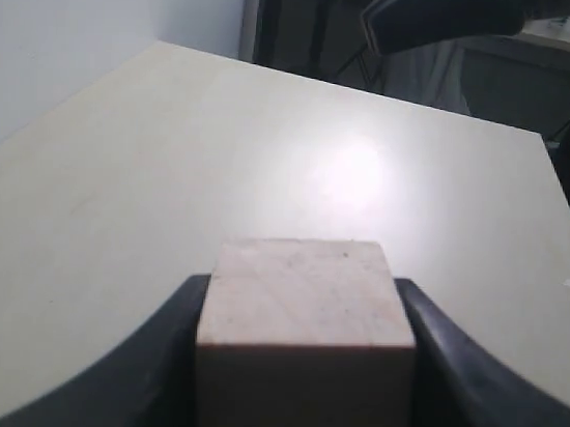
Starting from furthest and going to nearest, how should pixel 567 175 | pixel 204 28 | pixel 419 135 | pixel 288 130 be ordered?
pixel 567 175 > pixel 204 28 > pixel 419 135 > pixel 288 130

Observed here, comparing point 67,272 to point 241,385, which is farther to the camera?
point 67,272

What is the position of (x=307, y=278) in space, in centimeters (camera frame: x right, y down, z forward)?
(0.5, 1.3, 10.5)

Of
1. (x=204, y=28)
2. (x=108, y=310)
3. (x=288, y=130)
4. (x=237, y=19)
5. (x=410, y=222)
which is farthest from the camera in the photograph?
(x=237, y=19)

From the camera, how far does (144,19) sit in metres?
0.834

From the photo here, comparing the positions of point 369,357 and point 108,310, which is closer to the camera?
point 369,357

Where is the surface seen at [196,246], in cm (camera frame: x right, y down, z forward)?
(-8.7, 3.2, 51.1)

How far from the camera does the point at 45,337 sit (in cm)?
40.8

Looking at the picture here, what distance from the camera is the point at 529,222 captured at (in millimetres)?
634

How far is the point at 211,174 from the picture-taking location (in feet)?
2.006

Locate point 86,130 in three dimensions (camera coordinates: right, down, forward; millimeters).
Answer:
(-248, -105, 644)

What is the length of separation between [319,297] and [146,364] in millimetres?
38

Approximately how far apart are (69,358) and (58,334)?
2.5cm

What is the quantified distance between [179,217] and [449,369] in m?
0.482

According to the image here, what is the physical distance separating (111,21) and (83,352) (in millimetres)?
521

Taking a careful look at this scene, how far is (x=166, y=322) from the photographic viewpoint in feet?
0.304

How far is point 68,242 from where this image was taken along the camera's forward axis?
1.607 ft

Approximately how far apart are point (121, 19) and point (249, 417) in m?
0.805

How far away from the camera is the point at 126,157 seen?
2.003ft

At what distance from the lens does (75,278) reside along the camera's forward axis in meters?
0.456

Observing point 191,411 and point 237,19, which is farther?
point 237,19

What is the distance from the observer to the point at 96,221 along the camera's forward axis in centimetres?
51.7

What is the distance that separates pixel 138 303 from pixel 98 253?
0.072 meters
